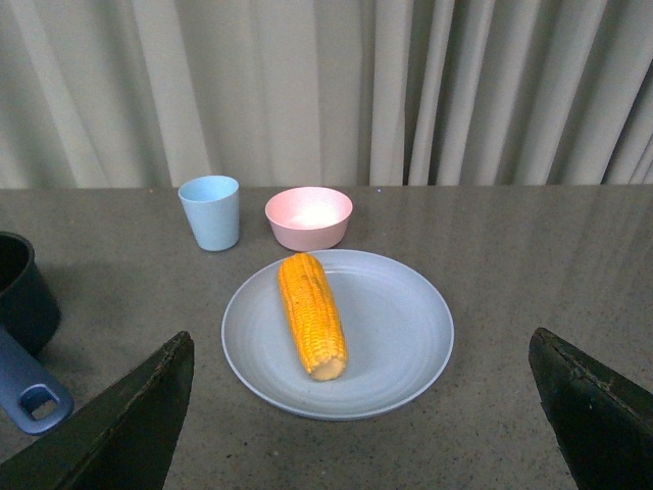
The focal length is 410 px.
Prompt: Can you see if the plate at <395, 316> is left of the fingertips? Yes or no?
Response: No.

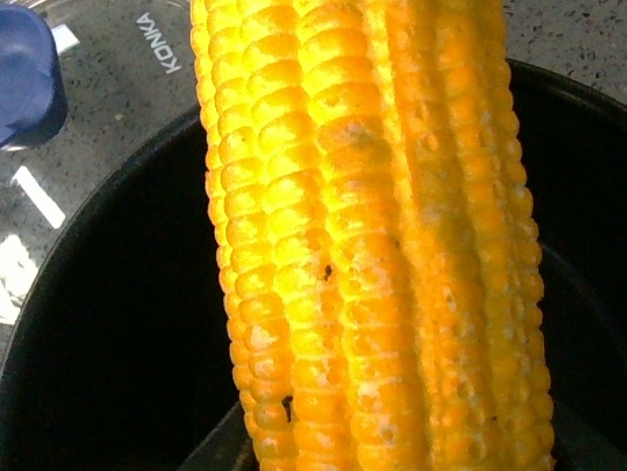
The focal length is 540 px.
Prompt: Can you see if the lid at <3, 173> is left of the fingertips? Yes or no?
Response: Yes.

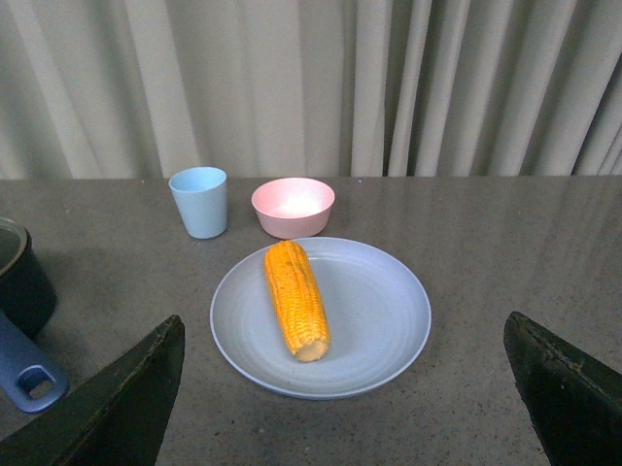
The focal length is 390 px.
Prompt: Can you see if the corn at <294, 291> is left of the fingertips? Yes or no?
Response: Yes.

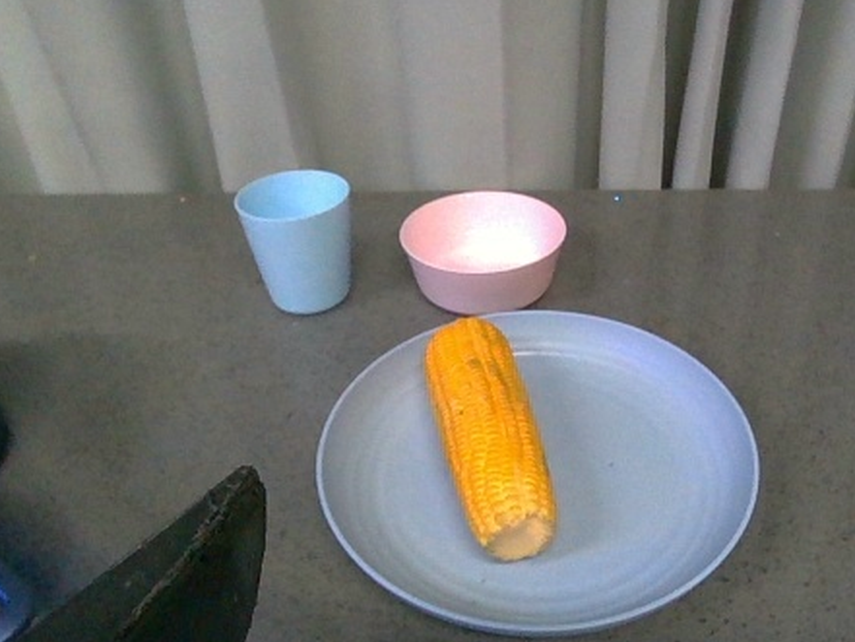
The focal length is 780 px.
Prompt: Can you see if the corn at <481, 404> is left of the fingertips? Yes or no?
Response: Yes.

